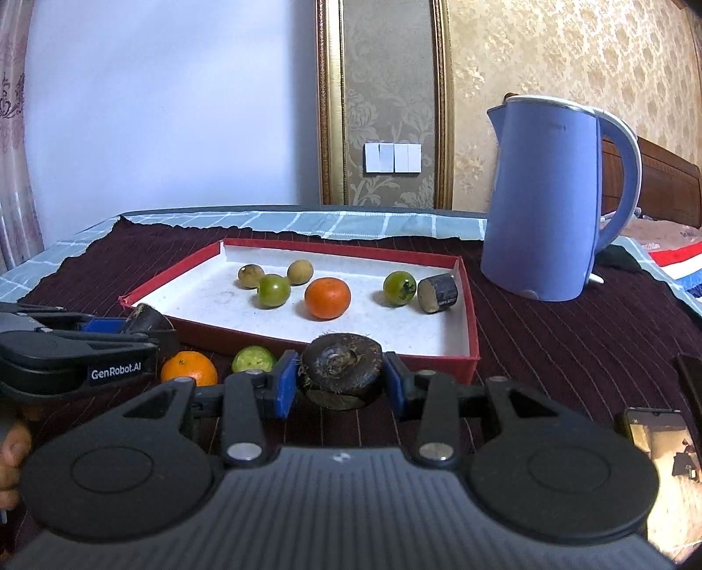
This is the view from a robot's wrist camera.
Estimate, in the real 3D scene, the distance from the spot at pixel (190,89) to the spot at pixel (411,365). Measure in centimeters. roughly 109.6 centimeters
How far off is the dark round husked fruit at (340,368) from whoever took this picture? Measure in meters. roughly 0.127 meters
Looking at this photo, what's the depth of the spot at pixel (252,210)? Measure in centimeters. roughly 73.9 centimeters
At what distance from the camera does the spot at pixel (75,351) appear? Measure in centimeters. roughly 10.0 centimeters
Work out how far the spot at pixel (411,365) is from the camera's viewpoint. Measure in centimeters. roughly 20.5 centimeters
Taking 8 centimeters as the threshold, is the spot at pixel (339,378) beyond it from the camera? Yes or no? yes
